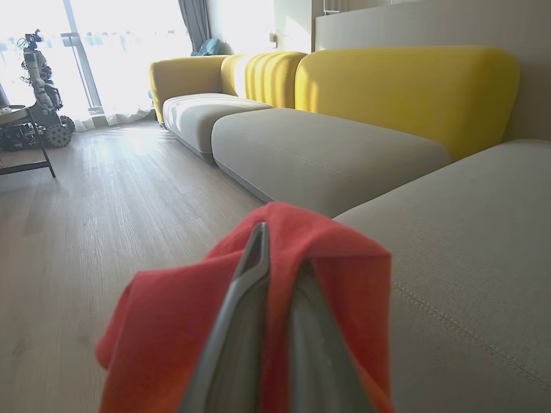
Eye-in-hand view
(1) The spot at pixel (71, 213) — depth? Answer in a sentence.
Solution: The spot at pixel (71, 213) sits about 1.46 m away.
(2) Depth reading at the spot at pixel (131, 220)? Tell me briefly.
Solution: Roughly 1.35 m from the viewpoint.
(3) Find the distance between the spot at pixel (66, 128) and the camera. Tell me briefly.
Solution: Depth: 2.72 m.
(4) The spot at pixel (531, 175) or the spot at pixel (295, 82), which one's closer? Answer in a sentence.
Solution: The spot at pixel (531, 175) is closest.
(5) Need to know the nearer one: the spot at pixel (85, 112) or the spot at pixel (240, 145). Answer in a sentence.
Solution: The spot at pixel (240, 145) is nearer the lens.
(6) Q: distance between the spot at pixel (295, 82) and the spot at pixel (66, 128)? Answer in a sentence.
Solution: It's about 2.34 m.
